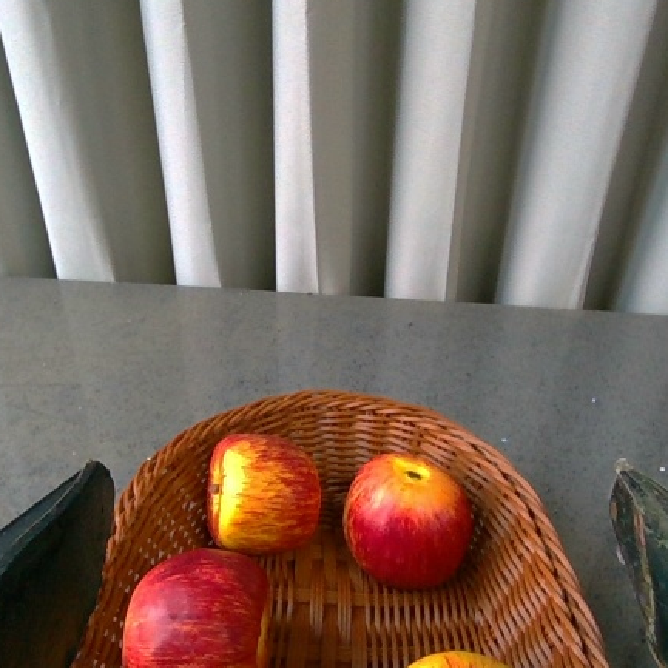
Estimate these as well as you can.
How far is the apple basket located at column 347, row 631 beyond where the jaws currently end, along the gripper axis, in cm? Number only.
13.1
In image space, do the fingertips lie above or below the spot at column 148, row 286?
below
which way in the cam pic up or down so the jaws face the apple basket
down
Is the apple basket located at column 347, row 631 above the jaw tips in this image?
no
